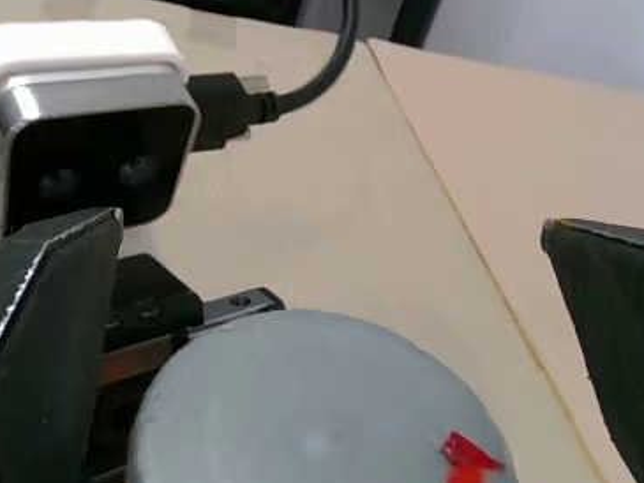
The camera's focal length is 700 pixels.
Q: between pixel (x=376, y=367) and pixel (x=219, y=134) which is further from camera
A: Pixel (x=219, y=134)
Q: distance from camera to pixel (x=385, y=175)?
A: About 49.0 cm
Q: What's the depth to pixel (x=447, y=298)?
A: About 40.4 cm
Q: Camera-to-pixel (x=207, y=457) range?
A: About 8.6 cm
